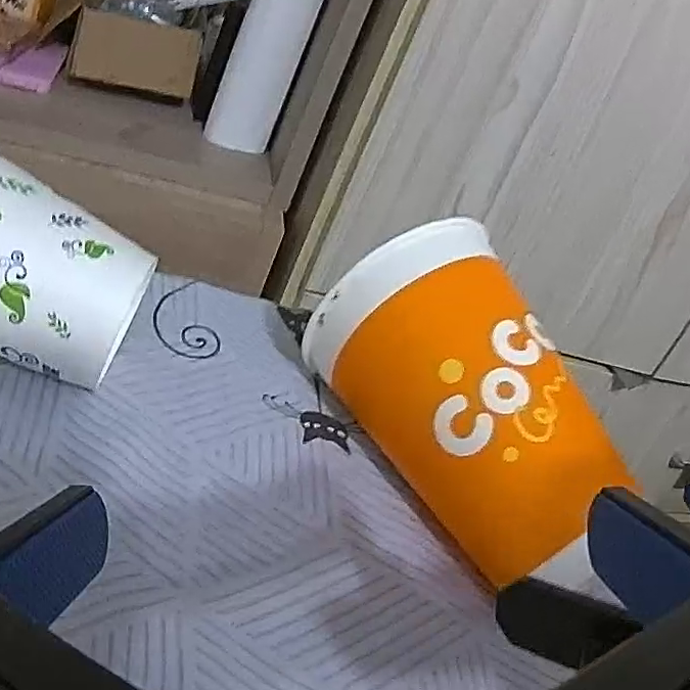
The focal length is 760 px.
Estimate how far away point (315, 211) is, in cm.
60.1
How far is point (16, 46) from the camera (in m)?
0.624
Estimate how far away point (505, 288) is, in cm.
27.6
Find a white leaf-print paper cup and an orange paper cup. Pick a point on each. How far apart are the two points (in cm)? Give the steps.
White leaf-print paper cup: pixel (0, 268), depth ≈ 22.4 cm
Orange paper cup: pixel (425, 341), depth ≈ 26.1 cm
Difference in the image plane ≈ 13.9 cm
Depth difference = 26.1 - 22.4 = 3.7 cm
Distance = √(difference in the image plane² + depth difference²) = √(13.9² + 3.7²) = 14.4 cm
